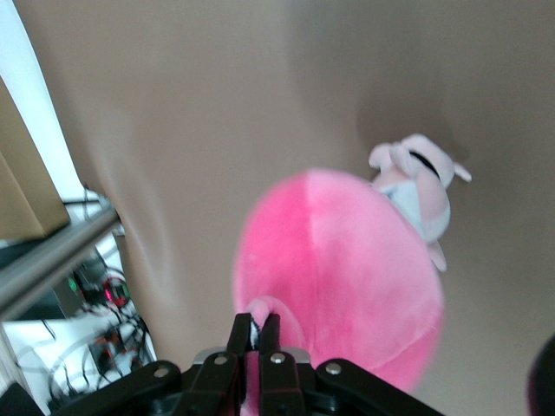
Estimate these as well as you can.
What's the distance to the pink toy near 342,269 from the camera position? The depth is 18.1 cm.
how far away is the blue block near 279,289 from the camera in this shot The camera can't see the blue block from here.
